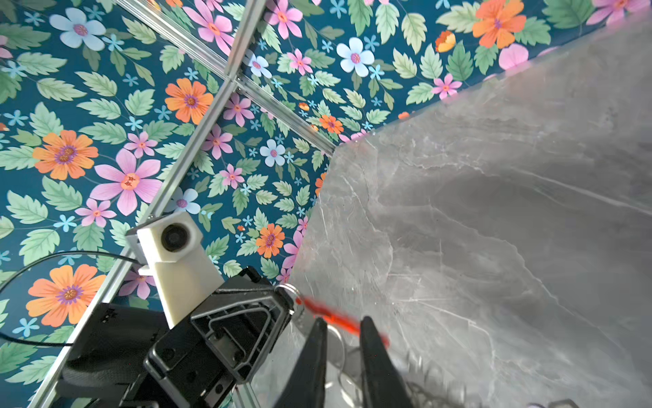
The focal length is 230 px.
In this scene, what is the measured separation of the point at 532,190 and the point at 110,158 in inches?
33.37

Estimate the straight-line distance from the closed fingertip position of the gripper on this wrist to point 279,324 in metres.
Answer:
0.084

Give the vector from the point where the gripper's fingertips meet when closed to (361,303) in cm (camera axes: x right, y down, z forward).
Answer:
(3.8, 14.0, 34.3)

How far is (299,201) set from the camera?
2.735ft

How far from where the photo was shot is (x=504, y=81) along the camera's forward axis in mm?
401

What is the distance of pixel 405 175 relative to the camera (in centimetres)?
49.4

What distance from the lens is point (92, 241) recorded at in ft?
1.713

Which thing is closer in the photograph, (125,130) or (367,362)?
(367,362)

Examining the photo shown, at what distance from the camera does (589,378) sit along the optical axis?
0.202 meters

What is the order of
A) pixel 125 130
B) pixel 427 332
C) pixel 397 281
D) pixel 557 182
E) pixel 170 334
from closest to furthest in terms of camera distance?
pixel 170 334 → pixel 557 182 → pixel 427 332 → pixel 397 281 → pixel 125 130

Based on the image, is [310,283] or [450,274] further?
[310,283]

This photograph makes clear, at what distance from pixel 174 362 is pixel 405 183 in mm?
432

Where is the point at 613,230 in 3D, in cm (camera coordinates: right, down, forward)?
(27.2, 3.2, 22.8)

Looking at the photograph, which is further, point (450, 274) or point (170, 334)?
point (450, 274)

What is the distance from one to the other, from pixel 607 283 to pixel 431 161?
11.33 inches

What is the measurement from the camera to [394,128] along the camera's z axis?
0.598 m

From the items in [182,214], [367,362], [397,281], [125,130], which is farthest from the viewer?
[125,130]

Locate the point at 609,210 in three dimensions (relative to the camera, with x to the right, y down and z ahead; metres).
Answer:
(0.277, 0.014, 0.236)

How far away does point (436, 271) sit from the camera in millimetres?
351

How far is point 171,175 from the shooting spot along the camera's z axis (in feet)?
1.926

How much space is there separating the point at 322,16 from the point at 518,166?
44.3cm

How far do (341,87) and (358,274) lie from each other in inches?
17.75

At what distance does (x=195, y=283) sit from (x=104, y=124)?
610mm

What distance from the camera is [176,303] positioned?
0.187m

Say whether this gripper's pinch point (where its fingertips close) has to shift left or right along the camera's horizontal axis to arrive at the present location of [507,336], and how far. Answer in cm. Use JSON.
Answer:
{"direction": "right", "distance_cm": 18.6}

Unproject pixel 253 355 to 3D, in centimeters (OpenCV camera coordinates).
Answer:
(-6.7, 11.3, 17.4)

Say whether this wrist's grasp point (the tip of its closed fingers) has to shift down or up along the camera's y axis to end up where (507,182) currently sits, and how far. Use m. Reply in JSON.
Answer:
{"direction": "up", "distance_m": 0.069}
